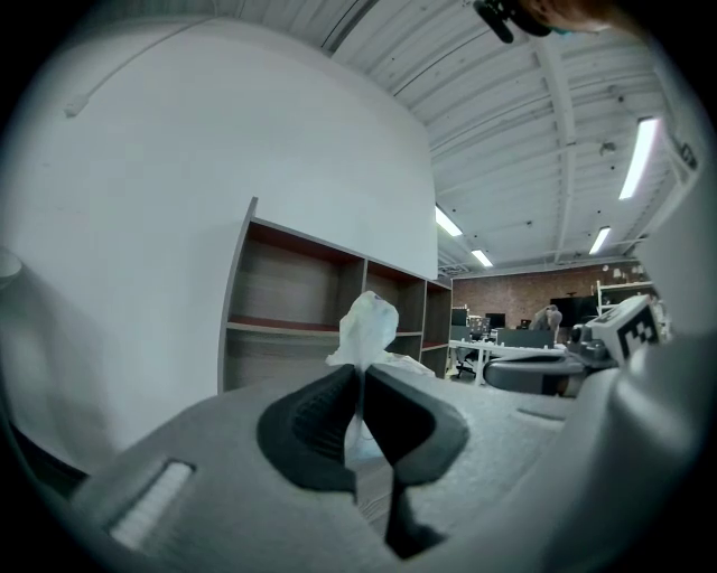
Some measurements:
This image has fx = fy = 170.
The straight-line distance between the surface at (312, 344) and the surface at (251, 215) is 381 mm.
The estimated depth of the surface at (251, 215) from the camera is 293 mm.
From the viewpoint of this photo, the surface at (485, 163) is 1450 mm away.
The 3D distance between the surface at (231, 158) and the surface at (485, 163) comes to 2398 mm.
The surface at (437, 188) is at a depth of 2066 mm.
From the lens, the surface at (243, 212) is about 393 mm away.
